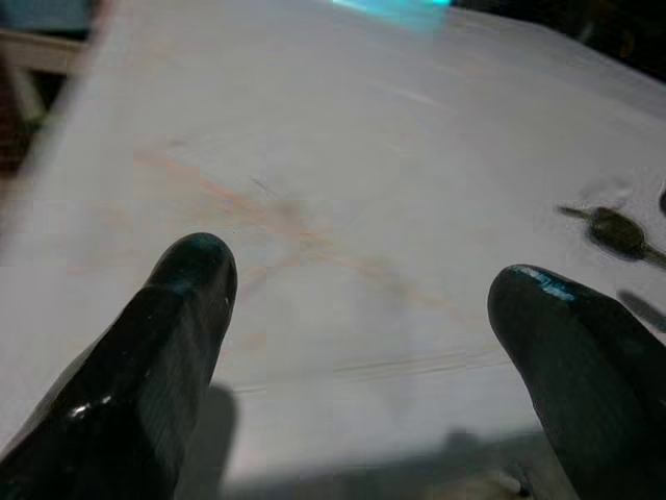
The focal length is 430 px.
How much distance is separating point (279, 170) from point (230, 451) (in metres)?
0.155

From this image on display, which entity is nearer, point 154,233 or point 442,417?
point 442,417

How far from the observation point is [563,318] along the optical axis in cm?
7.7

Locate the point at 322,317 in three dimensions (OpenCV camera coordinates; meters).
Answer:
(-0.005, 0.026, 0.167)

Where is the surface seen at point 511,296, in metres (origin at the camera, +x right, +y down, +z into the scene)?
(0.041, 0.010, 0.096)

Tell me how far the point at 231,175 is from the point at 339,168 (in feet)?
0.217

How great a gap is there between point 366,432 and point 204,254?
0.276 ft

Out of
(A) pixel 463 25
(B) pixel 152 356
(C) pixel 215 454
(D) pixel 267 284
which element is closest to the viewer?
(B) pixel 152 356

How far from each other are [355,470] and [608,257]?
0.200 metres

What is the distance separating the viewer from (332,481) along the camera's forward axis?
134 millimetres

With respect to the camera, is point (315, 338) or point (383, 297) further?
point (383, 297)

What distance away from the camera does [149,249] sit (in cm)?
17.1

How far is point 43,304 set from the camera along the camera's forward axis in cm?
14.1

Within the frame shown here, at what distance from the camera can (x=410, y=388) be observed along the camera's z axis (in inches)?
6.00

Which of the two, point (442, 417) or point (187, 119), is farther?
point (187, 119)

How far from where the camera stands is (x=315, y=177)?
0.241 metres

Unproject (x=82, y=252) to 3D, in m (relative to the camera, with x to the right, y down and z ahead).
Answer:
(-0.098, 0.001, 0.163)

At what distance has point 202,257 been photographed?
0.090 meters

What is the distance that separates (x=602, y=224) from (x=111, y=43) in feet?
1.286

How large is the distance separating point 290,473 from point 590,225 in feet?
0.790

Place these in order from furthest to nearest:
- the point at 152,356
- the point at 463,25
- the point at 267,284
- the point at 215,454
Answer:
the point at 463,25
the point at 267,284
the point at 215,454
the point at 152,356

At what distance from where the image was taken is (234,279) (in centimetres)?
10.2

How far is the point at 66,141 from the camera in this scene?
224 millimetres
